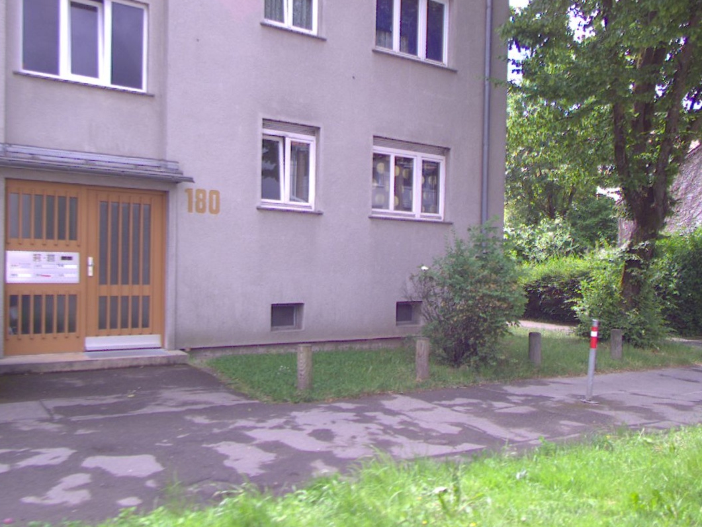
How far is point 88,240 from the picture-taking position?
8.28 m

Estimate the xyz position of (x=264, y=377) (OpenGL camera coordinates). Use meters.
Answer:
(-0.96, -1.22, -7.30)

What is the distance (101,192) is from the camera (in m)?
8.37

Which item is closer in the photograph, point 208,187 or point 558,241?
point 208,187

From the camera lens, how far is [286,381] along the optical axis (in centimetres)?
717

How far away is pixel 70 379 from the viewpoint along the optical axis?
6.99 metres

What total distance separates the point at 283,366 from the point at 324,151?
3745 millimetres

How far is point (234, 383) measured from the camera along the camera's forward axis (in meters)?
7.19

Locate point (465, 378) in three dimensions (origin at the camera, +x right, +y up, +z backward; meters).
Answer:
(1.39, -1.34, -7.94)

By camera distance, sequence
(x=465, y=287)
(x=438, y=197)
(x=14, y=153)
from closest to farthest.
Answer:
(x=14, y=153) < (x=465, y=287) < (x=438, y=197)

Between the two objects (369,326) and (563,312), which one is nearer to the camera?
(369,326)

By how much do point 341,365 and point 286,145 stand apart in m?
4.77

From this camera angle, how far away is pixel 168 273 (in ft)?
28.8

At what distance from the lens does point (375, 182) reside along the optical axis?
1128 centimetres

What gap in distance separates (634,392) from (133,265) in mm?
7312

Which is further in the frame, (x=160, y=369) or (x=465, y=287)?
(x=465, y=287)

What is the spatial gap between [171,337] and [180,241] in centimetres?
125

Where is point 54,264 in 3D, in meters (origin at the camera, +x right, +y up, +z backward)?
(-3.73, -0.02, -8.21)

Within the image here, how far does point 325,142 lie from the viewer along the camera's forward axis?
10.1 meters

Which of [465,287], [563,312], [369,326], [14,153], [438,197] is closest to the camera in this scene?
[14,153]

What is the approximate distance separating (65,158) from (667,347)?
32.9 feet

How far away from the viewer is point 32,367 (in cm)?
745

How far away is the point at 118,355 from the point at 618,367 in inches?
272
